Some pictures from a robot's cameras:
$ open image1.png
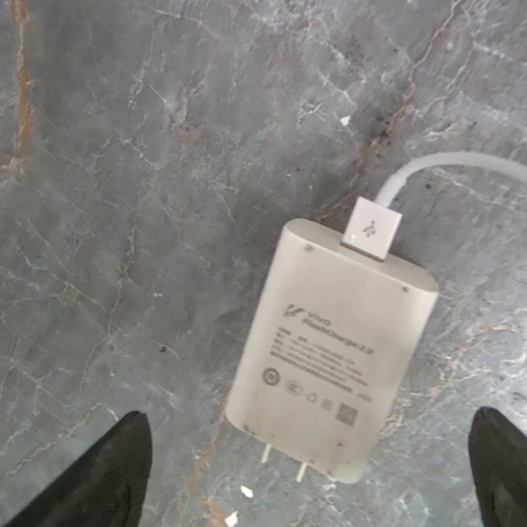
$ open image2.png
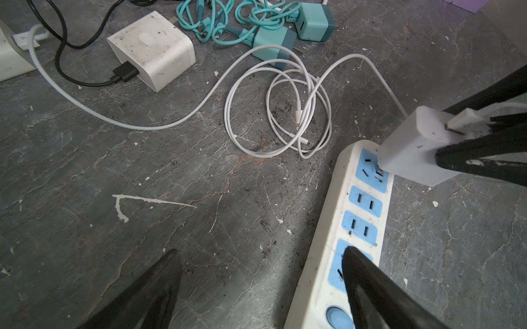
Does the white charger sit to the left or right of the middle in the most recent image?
left
